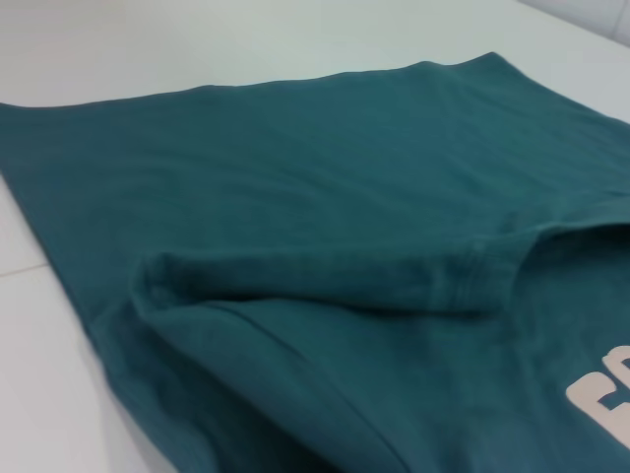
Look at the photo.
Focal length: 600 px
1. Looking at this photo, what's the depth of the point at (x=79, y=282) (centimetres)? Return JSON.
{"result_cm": 30.2}
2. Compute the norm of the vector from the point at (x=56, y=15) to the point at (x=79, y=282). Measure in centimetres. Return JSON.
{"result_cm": 42.9}
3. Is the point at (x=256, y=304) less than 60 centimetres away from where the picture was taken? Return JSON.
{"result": true}
